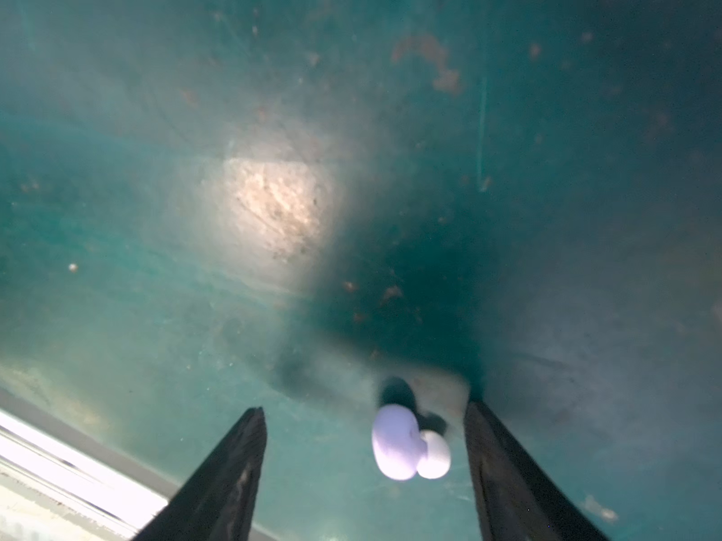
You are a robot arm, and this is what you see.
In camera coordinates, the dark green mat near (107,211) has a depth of 8.6 centimeters.
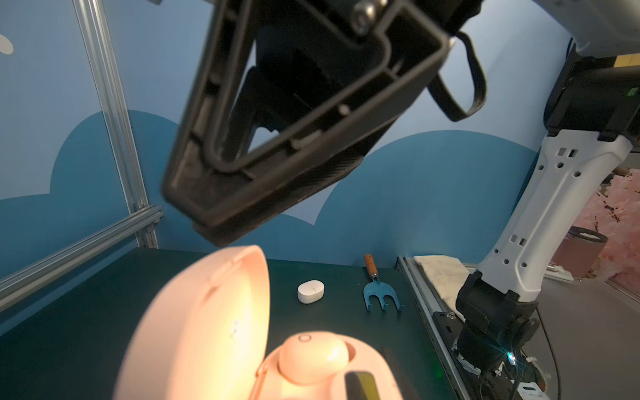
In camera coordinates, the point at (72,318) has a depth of 39.9 centimeters.
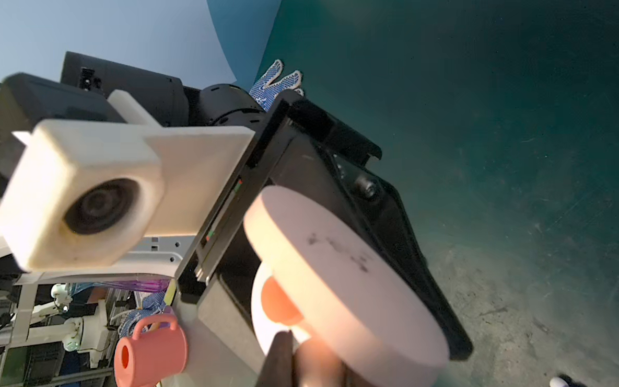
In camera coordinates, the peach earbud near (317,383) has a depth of 8.1 centimeters.
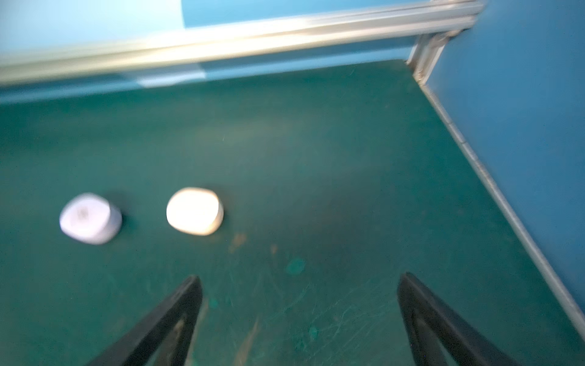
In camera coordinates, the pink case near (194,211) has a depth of 22.2 centimeters.
